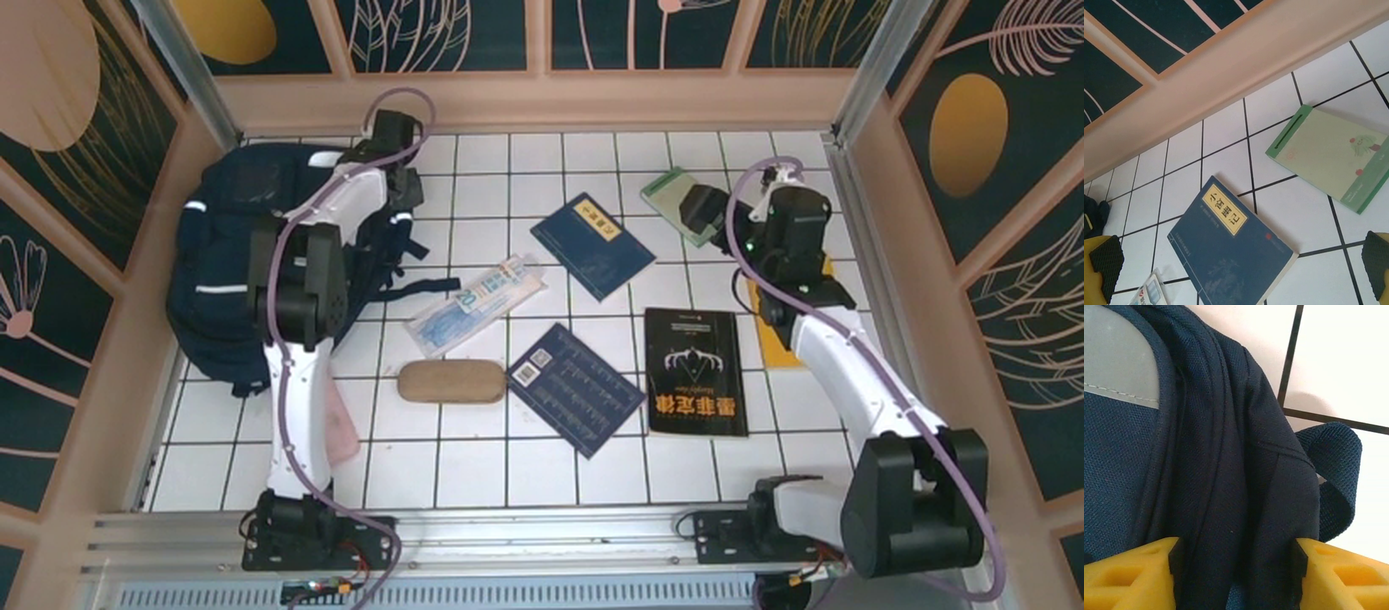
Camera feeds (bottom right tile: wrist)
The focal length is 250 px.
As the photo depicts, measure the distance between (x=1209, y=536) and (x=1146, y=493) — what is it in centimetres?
2.6

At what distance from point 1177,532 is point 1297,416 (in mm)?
81

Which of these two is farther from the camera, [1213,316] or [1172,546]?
[1213,316]

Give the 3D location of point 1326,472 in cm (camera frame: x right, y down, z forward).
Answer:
(3.6, 0.6, 10.1)

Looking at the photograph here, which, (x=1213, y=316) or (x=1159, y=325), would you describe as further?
(x=1213, y=316)

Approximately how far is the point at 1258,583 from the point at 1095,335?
0.345ft

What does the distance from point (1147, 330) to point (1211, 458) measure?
52 mm

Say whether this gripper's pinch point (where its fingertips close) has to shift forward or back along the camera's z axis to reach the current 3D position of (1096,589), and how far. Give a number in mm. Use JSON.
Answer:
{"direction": "back", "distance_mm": 35}

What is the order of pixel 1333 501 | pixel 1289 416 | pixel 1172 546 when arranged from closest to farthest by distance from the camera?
1. pixel 1172 546
2. pixel 1333 501
3. pixel 1289 416

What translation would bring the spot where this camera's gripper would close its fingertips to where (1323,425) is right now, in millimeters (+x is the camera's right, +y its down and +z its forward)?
(36, -48, 13)

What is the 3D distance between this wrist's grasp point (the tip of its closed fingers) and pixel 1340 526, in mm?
44

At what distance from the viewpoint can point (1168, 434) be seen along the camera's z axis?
3.55 inches

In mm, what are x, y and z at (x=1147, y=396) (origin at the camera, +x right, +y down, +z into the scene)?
(-32, -22, 89)

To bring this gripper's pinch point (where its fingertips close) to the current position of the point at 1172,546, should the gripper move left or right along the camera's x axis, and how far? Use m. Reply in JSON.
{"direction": "left", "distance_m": 0.022}

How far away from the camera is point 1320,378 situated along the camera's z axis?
13.0 centimetres

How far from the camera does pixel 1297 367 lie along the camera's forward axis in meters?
0.132

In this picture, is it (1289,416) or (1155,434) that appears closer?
(1155,434)

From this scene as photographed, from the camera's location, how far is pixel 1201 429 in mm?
92

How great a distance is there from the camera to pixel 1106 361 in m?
0.090

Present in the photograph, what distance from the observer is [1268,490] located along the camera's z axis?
3.46 inches

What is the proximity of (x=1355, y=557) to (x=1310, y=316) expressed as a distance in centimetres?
12.2

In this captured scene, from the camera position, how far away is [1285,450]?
0.090 metres

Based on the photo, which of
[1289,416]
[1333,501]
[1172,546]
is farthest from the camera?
[1289,416]

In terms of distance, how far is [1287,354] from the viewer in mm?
133

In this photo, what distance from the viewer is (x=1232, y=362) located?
0.314 ft

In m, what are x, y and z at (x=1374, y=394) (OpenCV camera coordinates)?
(0.069, -0.032, 0.126)

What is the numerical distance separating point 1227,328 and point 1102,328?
0.228ft
